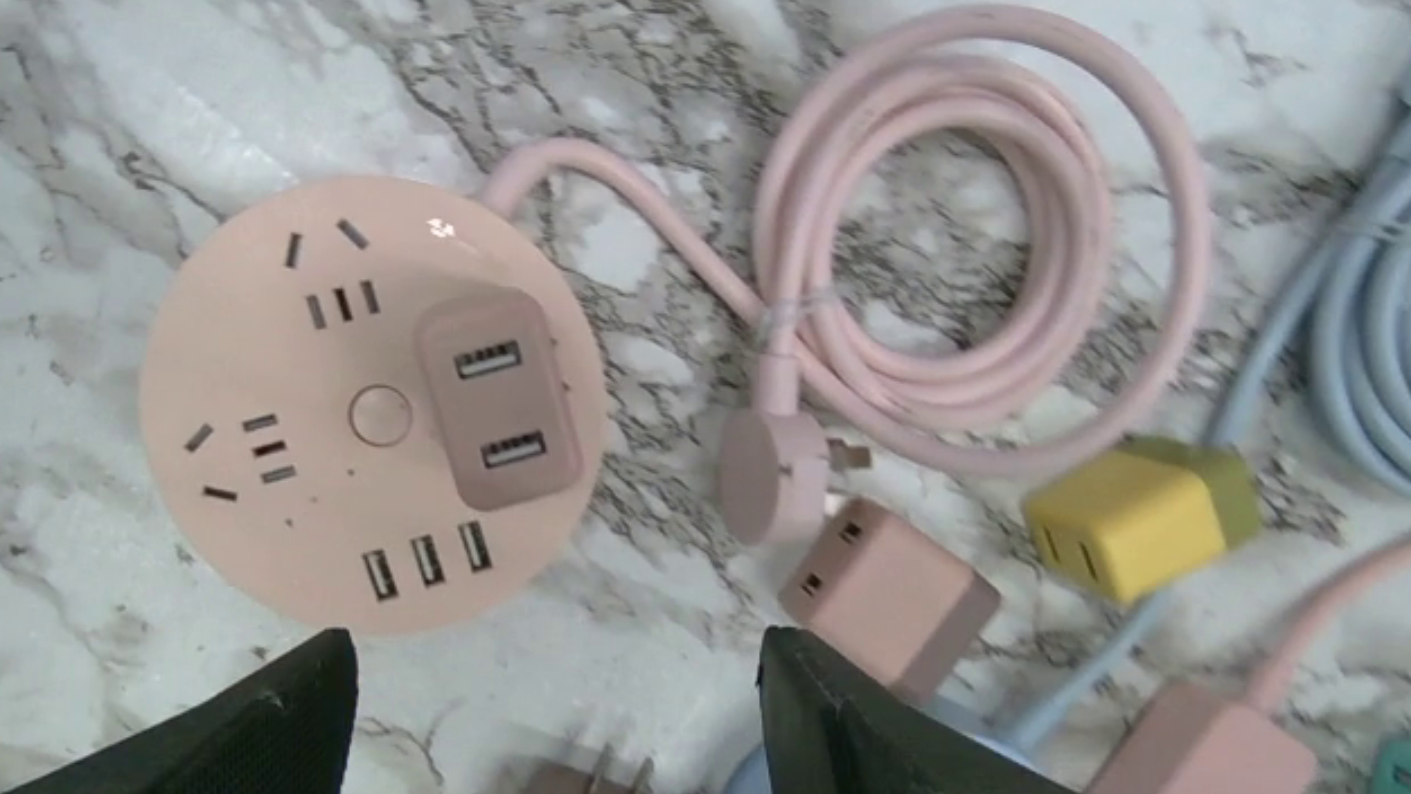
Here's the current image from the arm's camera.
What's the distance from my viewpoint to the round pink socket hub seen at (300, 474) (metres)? 0.230
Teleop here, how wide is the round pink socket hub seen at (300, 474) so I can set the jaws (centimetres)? 11.0
